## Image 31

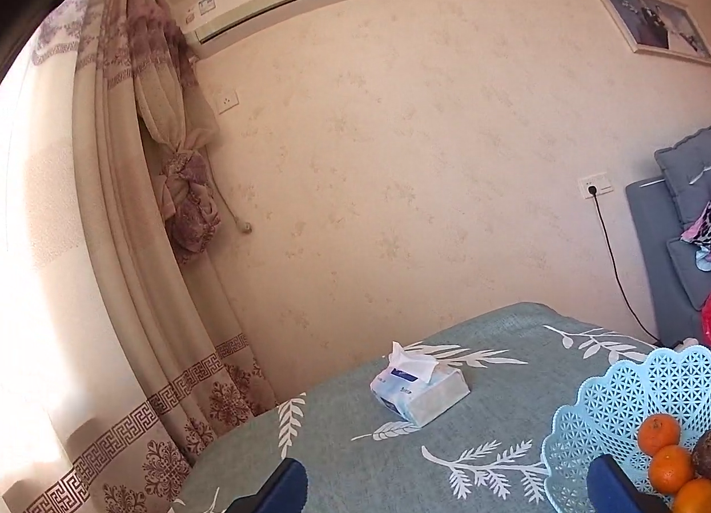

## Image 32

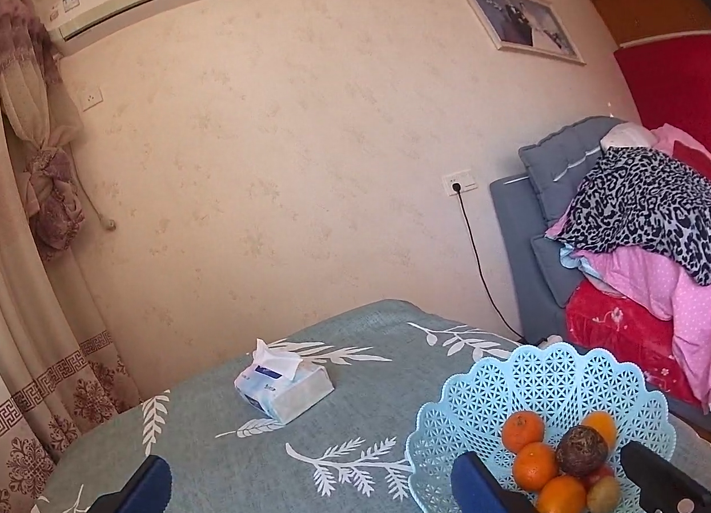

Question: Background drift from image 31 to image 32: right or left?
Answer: Left

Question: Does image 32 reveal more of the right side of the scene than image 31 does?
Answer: Yes

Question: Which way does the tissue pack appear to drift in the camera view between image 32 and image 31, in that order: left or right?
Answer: Right

